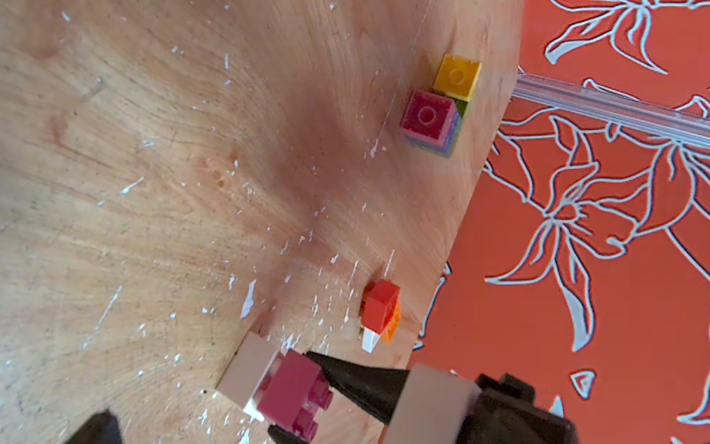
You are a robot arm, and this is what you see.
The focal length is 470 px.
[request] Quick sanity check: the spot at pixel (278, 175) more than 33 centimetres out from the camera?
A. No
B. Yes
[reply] A.
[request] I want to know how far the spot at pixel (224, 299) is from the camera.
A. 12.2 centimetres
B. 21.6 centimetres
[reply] B.
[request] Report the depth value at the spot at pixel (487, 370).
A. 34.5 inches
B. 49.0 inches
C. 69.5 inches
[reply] A.
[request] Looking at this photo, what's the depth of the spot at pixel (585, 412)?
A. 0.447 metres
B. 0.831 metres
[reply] B.
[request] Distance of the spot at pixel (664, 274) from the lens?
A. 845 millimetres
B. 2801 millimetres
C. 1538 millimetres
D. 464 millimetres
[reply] A.
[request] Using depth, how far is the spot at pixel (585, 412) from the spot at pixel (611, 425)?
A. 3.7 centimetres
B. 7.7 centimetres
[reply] A.
